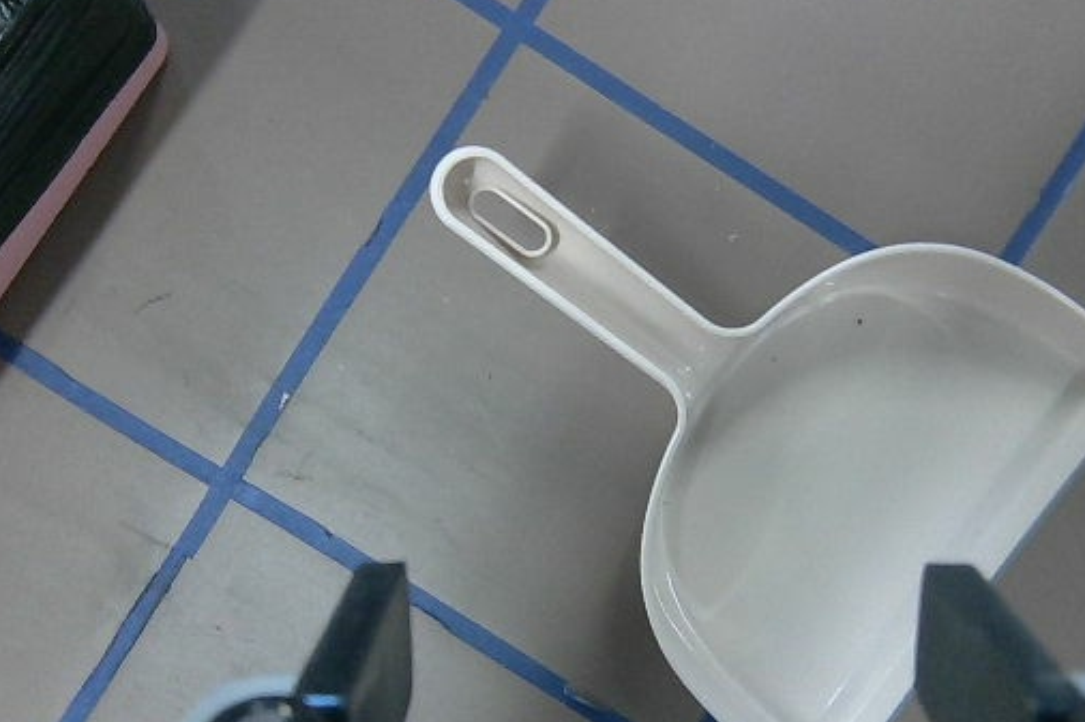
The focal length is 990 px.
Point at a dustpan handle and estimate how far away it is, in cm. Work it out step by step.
Location: (487, 202)
Edge pixels: (440, 165), (711, 372)
Size in pixels = √((711 − 440)² + (372 − 165)²) = 341 px
True size ≈ 14.9 cm
Distance = focal length × true size ÷ size in pixels = 990 × 14.9 ÷ 341 = 43.3 cm
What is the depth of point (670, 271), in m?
0.441
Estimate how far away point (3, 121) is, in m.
0.355
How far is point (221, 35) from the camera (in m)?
0.438
